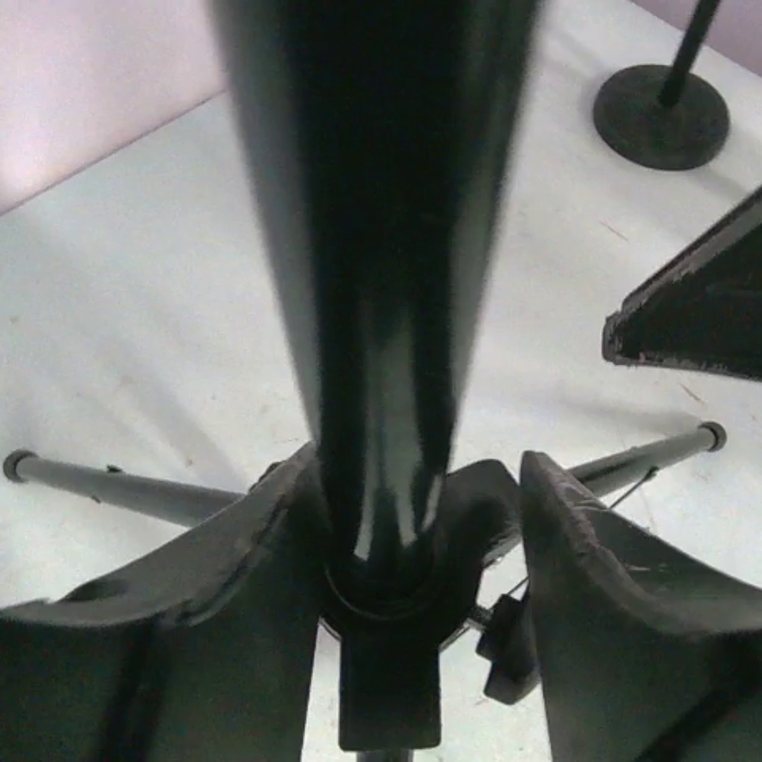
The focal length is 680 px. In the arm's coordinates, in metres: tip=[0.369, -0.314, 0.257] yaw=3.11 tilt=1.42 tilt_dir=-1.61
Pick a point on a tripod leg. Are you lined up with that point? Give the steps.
Tripod leg: at (65, 475)
Where the gripper would land if it went straight down: (411, 654)
Error right in the picture ≈ -0.201 m
Error up in the picture ≈ 0.094 m
Picture right, in the arm's axes = (cos(yaw), sin(yaw)) = (cos(3.11), sin(3.11)) = (-1.000, 0.032)
Picture up, in the arm's axes = (-sin(yaw), cos(yaw)) = (-0.032, -1.000)
Move = error right × picture right + error up × picture up = -0.201 × (-1.000, 0.032) + 0.094 × (-0.032, -1.000) = (0.198, -0.100) m
Target = tip + move = (0.369, -0.314) + (0.198, -0.100) = (0.567, -0.414) m
Length of the move = √(0.198² + (-0.100)²) = 0.222 m
Lined up (within 0.02 m)? 0.222 ≥ 0.02, so no
